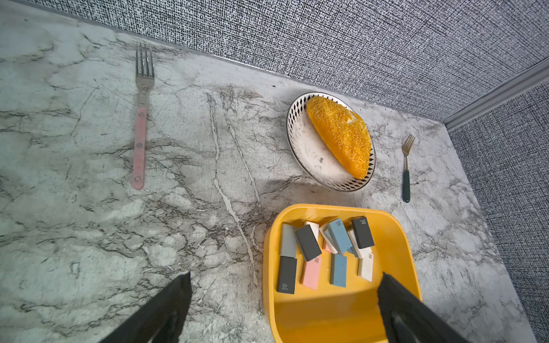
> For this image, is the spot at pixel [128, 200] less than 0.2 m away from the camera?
no
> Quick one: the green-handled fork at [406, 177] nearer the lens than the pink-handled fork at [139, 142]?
no
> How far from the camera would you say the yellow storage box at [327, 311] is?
284 mm
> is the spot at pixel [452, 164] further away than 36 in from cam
no
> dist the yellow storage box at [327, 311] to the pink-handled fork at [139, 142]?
350 mm
